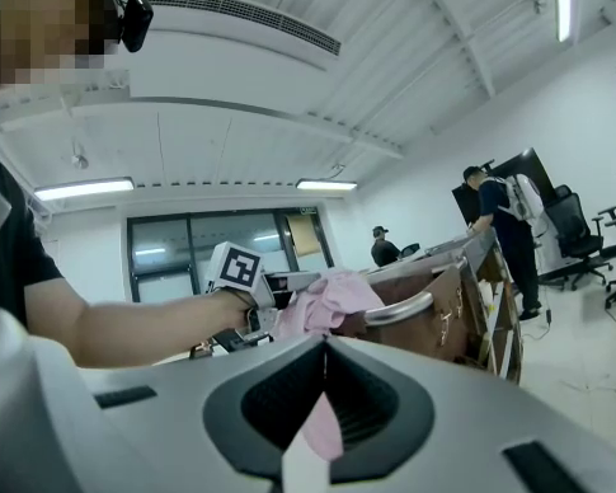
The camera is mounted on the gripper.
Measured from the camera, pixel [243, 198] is 314.5 centimetres away.
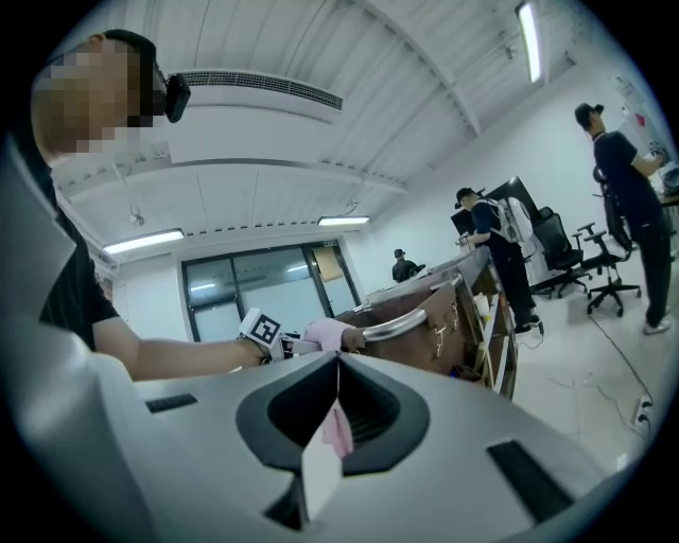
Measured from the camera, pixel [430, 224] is 296.2 centimetres away.
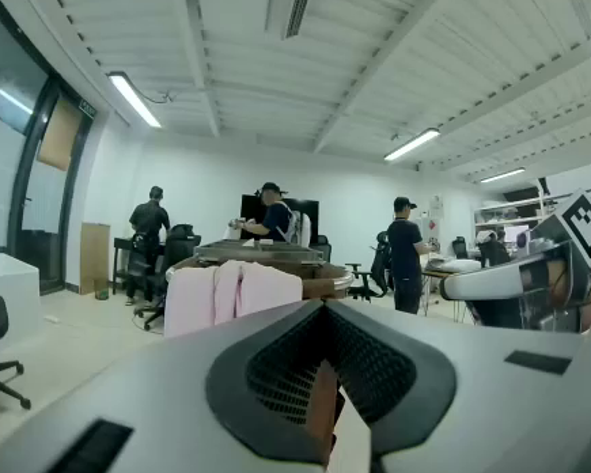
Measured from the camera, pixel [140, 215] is 214.3 centimetres away.
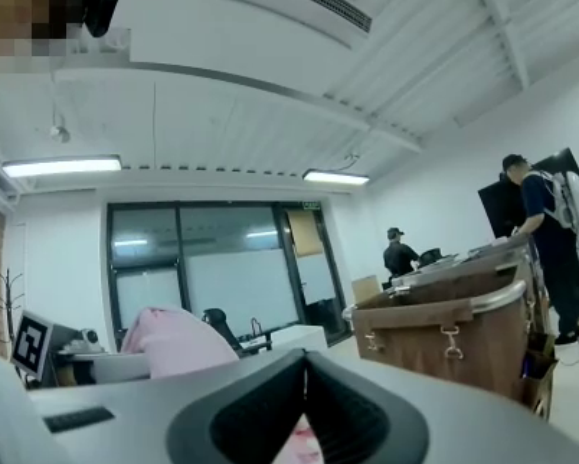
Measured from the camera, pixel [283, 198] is 379.1 centimetres away.
